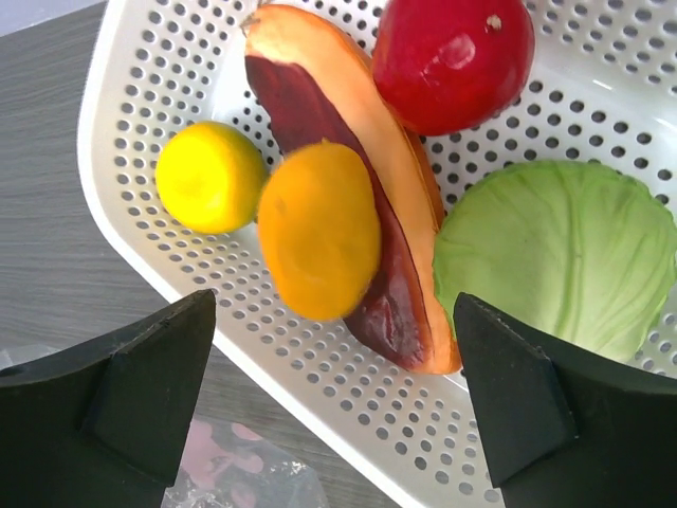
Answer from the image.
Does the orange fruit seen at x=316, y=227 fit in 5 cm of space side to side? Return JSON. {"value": false}
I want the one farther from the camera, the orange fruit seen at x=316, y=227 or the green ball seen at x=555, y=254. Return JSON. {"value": "orange fruit"}
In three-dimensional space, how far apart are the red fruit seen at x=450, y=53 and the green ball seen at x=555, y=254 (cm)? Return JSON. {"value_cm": 9.4}
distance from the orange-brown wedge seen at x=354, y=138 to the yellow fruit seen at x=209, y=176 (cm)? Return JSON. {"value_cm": 9.2}
